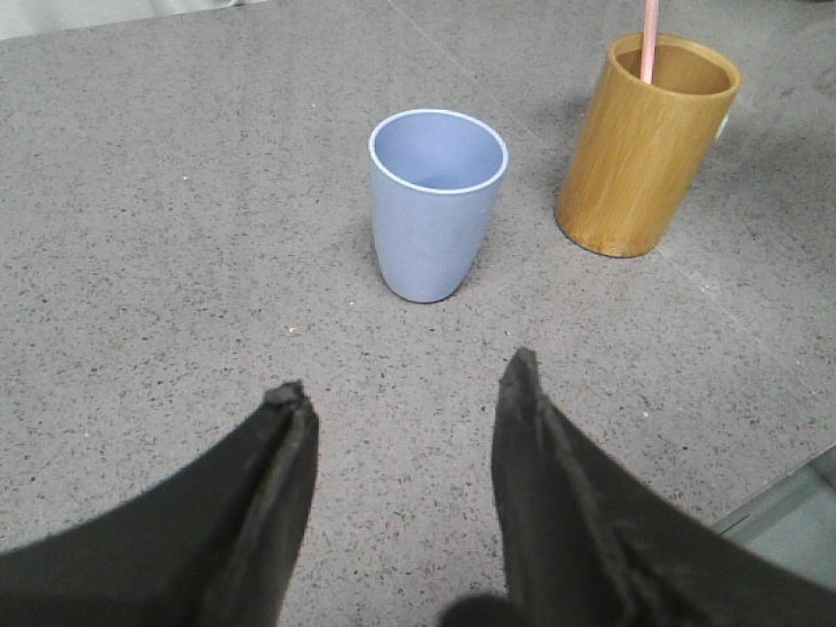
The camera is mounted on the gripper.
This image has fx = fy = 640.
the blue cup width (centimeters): 6.8
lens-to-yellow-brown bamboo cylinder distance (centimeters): 39.5
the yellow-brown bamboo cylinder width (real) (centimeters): 7.9
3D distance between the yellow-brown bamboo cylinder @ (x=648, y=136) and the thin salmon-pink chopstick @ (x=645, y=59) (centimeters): 6.4
